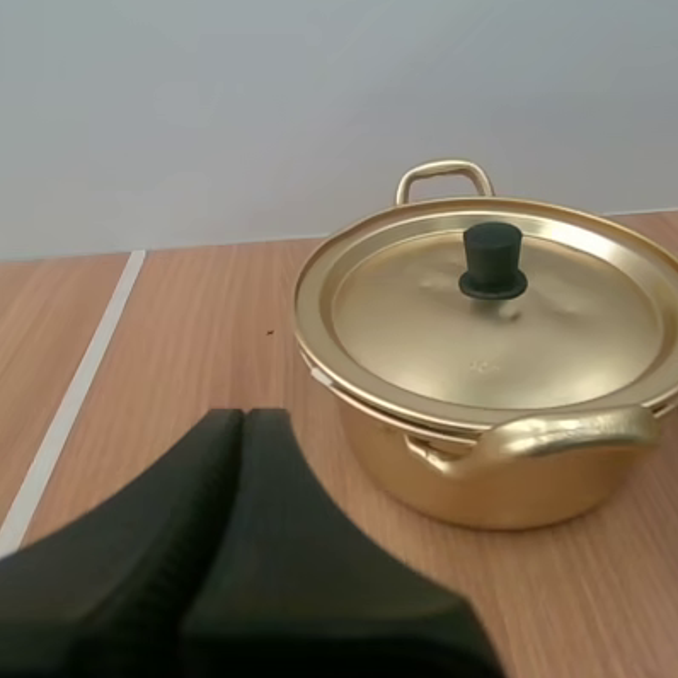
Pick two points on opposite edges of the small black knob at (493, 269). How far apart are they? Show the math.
Physical span ≈ 3.2 cm
Edge pixels: (493, 222), (493, 300)
Span in the image = 300 - 222 = 78 px
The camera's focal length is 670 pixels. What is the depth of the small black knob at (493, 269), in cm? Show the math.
Distance = focal length * physical span / span in the image = 670 * 3.2 / 78 = 27.5 cm
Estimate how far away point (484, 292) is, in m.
0.27
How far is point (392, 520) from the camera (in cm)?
27.2
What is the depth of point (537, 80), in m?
0.43
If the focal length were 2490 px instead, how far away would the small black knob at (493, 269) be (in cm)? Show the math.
Distance = focal length * physical span / span in the image = 2490 * 3.2 / 78 = 102.2 cm
